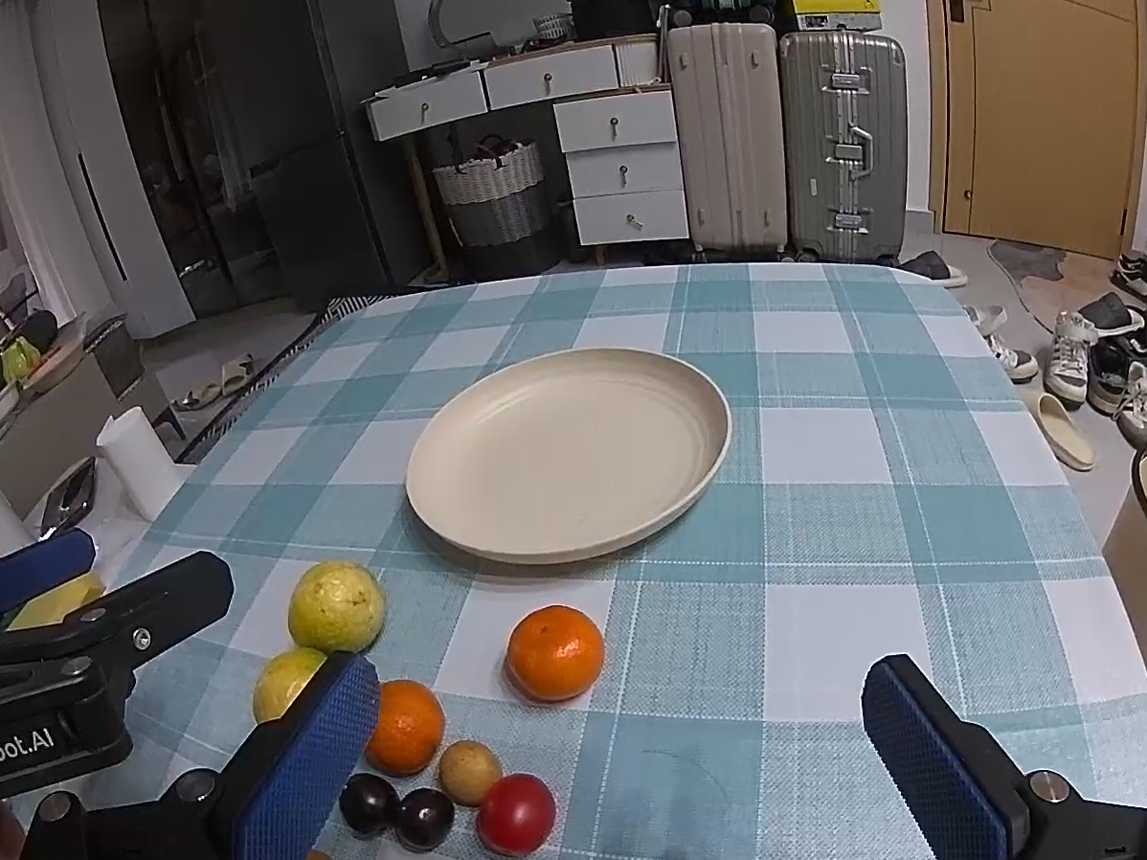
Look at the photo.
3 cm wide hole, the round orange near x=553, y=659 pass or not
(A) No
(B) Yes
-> A
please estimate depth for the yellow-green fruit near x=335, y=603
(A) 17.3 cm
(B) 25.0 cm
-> B
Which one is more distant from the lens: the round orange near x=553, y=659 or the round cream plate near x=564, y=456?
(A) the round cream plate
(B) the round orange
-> A
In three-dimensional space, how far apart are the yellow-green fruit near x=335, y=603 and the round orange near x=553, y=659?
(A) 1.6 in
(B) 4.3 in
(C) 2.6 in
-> B
